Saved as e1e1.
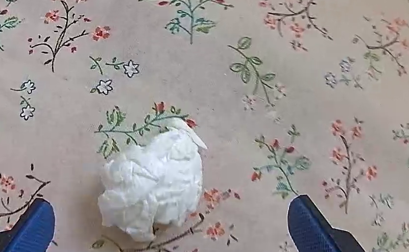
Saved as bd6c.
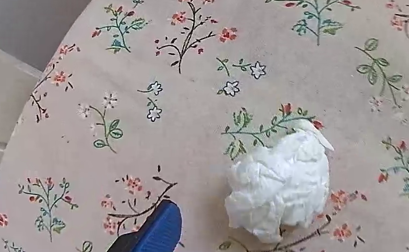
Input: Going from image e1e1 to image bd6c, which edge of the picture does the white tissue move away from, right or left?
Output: left
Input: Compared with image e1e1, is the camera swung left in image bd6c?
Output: yes
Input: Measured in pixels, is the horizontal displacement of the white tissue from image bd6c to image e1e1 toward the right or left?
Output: left
